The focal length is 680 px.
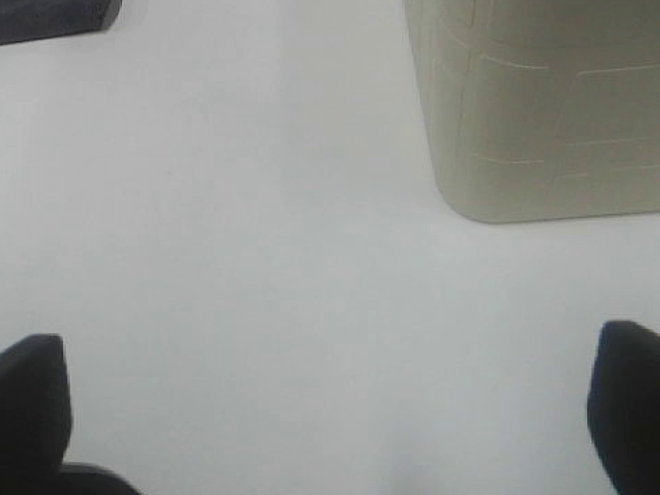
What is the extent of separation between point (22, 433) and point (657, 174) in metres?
0.321

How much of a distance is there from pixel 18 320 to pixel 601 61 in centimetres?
31.3

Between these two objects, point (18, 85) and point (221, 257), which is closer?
point (221, 257)

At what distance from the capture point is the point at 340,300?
36.9 cm

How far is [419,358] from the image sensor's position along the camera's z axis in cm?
35.2

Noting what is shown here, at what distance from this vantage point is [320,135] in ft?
1.401

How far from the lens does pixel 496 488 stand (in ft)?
1.052

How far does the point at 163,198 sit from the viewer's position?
1.338ft

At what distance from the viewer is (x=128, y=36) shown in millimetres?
478

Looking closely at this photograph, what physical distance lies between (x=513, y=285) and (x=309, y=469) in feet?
0.464

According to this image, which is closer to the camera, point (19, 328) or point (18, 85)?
point (19, 328)

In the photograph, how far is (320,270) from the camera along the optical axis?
14.93 inches

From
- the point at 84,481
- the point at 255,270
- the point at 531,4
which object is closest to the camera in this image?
the point at 531,4

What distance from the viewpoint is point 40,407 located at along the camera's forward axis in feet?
0.359

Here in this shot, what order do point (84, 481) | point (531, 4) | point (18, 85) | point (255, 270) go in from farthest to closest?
point (18, 85)
point (255, 270)
point (84, 481)
point (531, 4)

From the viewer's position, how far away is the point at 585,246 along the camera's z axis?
1.241ft

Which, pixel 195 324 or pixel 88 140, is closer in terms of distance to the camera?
pixel 195 324

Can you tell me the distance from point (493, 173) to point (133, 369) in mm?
207

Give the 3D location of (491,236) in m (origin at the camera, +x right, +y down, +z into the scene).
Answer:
(0.090, -0.006, 0.384)

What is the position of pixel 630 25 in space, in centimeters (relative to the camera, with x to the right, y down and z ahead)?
(10.8, -8.0, 24.4)

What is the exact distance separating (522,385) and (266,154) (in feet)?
0.650

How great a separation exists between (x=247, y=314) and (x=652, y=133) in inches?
8.48

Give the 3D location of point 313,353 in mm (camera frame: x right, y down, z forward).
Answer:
(-8, 54, 356)
